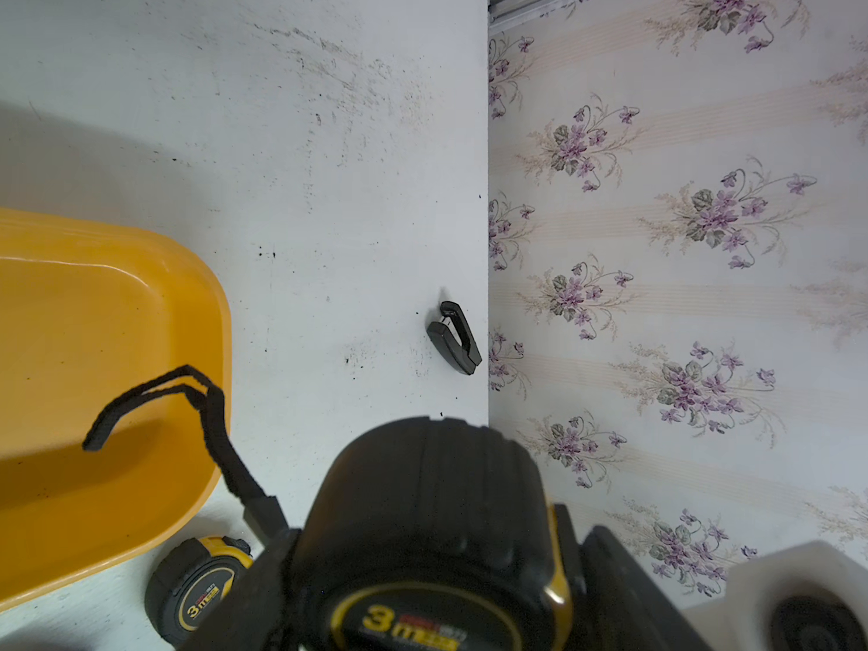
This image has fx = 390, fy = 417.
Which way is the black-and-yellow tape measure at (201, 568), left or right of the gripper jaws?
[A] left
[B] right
A
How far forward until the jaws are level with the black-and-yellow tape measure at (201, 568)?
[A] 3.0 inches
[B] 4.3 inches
B
